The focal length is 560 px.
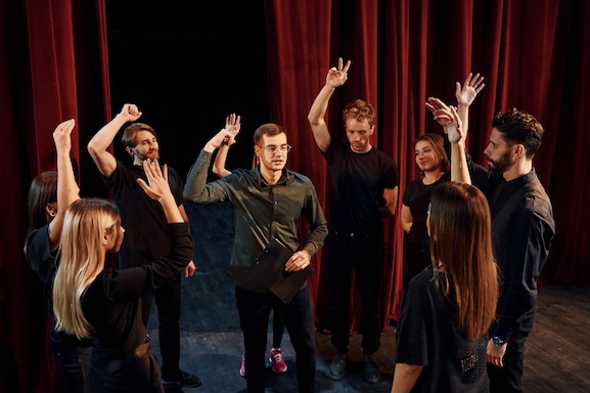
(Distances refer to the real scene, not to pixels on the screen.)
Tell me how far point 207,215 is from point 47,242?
405cm

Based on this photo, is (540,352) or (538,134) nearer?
(538,134)

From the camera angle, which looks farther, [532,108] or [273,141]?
[532,108]

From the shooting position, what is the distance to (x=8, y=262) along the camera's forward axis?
2790 millimetres

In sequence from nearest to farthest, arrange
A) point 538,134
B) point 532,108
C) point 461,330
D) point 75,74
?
point 461,330 → point 538,134 → point 75,74 → point 532,108

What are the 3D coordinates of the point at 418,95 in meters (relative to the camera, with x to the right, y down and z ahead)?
(0.79, -0.64, 3.58)

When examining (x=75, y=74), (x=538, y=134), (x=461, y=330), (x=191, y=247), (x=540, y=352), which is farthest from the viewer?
(x=540, y=352)

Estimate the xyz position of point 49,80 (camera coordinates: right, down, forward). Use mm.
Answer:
(-1148, -543, 2659)

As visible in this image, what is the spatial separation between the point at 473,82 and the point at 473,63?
1189 mm

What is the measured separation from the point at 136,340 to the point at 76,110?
53.5 inches

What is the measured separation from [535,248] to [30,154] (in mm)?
2361

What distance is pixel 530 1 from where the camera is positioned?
3894mm

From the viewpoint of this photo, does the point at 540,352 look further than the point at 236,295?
Yes

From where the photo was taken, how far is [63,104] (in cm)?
273

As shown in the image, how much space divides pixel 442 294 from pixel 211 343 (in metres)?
2.18

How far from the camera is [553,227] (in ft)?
7.36

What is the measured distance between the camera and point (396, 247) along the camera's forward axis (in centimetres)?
368

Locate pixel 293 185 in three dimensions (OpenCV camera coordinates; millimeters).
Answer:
(-5, -50, 2634)

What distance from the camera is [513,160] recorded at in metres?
2.35

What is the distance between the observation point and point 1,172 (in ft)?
8.96

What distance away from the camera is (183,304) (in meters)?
4.02

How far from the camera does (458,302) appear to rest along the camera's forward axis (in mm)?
1557

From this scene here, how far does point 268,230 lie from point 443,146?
3.50 feet
